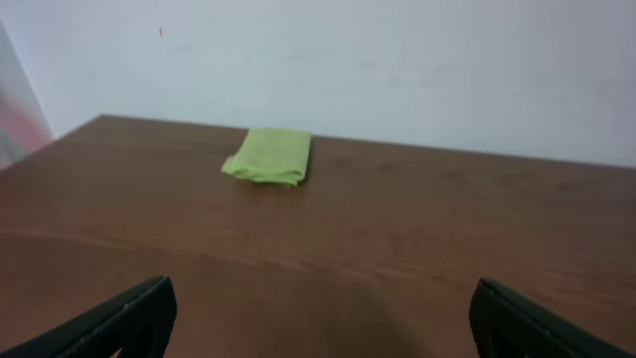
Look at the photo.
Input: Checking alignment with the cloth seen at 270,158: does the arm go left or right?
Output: Left.
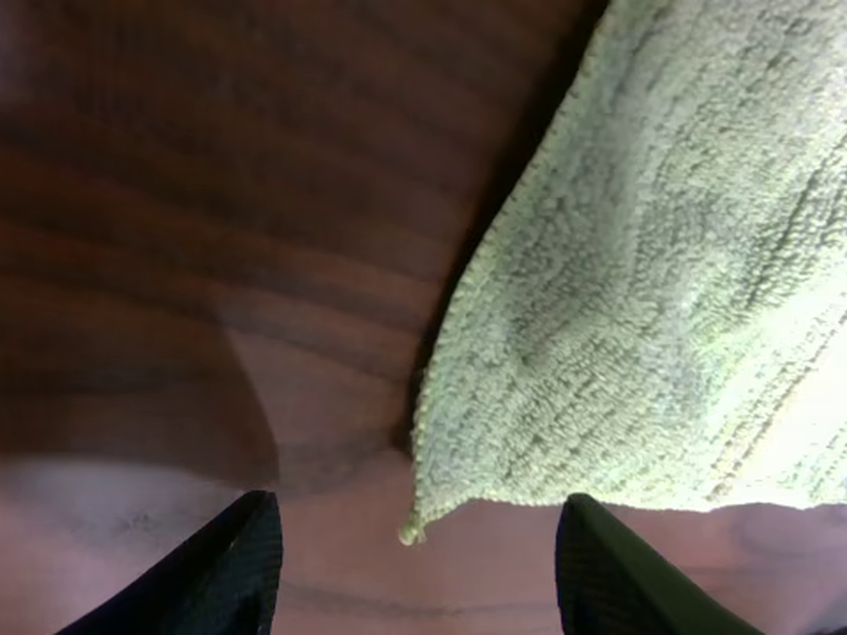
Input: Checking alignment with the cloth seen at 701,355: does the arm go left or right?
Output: Right.
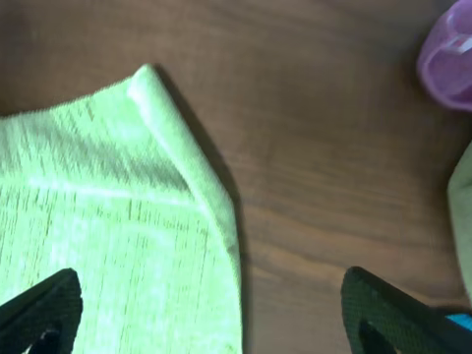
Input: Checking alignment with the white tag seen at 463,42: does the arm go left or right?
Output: Right.
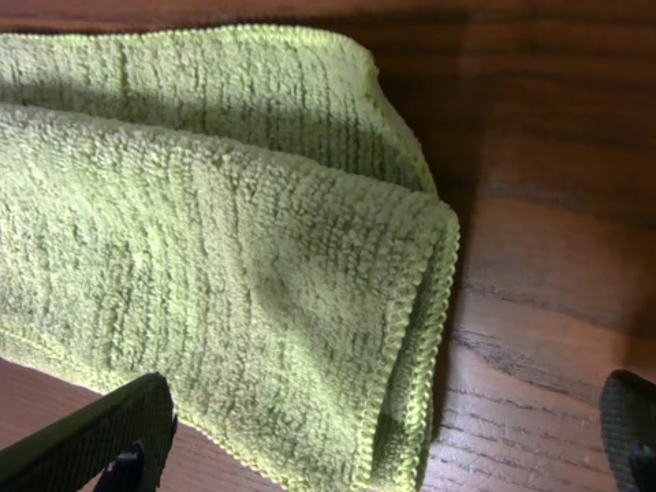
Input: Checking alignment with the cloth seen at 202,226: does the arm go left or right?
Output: Left.
